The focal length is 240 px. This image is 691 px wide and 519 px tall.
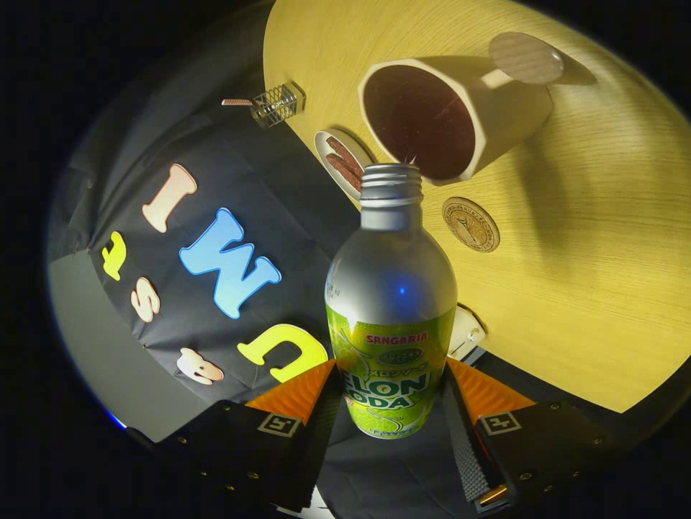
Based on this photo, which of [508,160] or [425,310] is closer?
[425,310]

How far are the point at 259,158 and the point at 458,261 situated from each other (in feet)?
2.370

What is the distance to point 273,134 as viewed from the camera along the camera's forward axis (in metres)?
0.694

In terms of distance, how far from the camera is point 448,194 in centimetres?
28.3

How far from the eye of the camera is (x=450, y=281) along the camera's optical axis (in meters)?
0.092

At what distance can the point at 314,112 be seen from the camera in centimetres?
38.7

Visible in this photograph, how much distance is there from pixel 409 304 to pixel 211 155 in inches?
36.23

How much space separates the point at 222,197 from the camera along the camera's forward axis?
2.364ft

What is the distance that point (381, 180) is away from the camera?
0.282 ft

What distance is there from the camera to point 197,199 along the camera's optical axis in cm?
71.1

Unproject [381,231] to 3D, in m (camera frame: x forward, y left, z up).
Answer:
(0.092, -0.014, 0.013)

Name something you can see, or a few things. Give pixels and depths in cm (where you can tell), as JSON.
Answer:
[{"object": "ribbed brown round coaster", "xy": [525, 58]}, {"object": "emblem", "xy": [470, 223], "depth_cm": 28.2}, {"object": "white cup", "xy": [500, 108]}, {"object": "silver bottle", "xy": [391, 288], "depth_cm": 8.4}, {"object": "wire holder", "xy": [277, 105]}, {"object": "wooden table", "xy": [608, 252]}]

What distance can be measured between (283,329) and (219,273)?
32.6cm

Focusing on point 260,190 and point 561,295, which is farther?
point 260,190

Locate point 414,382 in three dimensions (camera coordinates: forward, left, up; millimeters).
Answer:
(96, -31, -68)

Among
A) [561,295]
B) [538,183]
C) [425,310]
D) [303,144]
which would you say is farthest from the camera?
[303,144]

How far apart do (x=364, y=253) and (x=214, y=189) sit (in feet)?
2.733

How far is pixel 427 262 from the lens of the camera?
0.288ft
